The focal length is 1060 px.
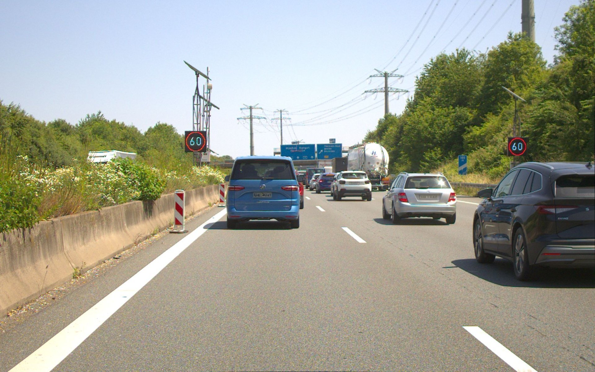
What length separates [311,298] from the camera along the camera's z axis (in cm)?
1241

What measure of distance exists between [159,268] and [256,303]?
14.1 feet

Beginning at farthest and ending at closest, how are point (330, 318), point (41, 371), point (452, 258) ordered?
point (452, 258), point (330, 318), point (41, 371)

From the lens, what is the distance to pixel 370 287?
13710 millimetres

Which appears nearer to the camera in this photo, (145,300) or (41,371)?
(41,371)

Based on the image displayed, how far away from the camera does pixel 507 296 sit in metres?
12.6

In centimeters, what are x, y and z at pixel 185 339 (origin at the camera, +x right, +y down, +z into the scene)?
(-97, 139, 941)

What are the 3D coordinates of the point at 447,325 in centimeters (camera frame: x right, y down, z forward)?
(147, 138, 1027)

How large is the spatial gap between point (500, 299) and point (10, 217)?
561cm

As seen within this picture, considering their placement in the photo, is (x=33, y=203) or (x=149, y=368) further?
(x=33, y=203)

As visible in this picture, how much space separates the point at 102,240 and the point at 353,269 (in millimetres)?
4117

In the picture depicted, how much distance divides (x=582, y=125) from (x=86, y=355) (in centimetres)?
5467

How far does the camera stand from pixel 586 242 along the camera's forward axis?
13091 mm

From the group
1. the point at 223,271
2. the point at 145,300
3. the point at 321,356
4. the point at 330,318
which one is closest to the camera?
the point at 321,356

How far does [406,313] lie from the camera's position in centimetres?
1117

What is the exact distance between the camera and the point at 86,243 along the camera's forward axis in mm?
15606

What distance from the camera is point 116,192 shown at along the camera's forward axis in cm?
2062

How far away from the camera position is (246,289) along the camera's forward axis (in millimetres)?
13355

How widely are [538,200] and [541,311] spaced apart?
2.43 m

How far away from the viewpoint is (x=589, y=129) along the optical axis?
59533 mm

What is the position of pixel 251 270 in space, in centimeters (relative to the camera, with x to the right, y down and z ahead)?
(-65, 130, 1568)

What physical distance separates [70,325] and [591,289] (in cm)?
674

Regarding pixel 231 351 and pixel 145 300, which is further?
pixel 145 300
